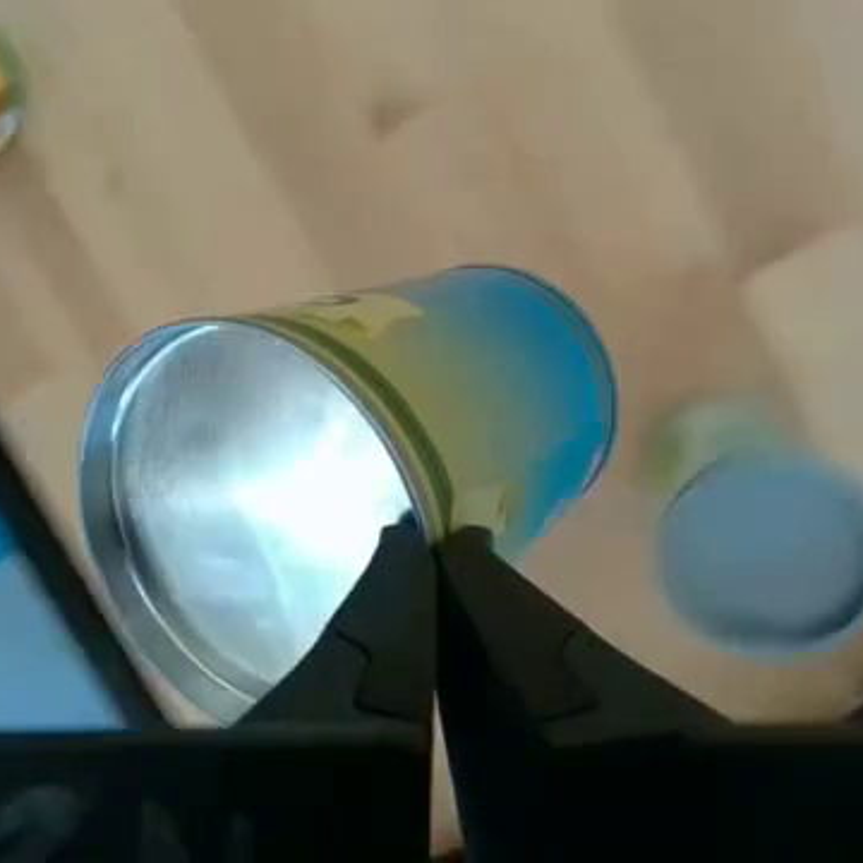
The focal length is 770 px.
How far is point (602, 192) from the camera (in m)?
0.291
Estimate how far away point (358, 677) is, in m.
0.063
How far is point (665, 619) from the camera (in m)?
0.322
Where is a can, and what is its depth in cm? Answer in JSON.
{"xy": [327, 415], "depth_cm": 11.2}
